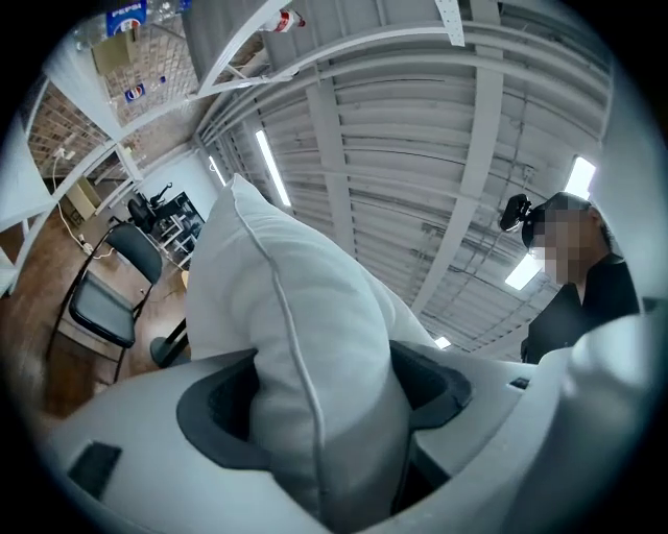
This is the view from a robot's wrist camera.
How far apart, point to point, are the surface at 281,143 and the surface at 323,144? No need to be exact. 1.4 metres.
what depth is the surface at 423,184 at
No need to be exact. 1.4 metres.
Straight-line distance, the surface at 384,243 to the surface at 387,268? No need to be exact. 0.6 metres.
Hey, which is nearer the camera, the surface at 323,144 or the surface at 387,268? The surface at 323,144.
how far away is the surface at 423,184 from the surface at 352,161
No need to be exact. 1.0 metres.
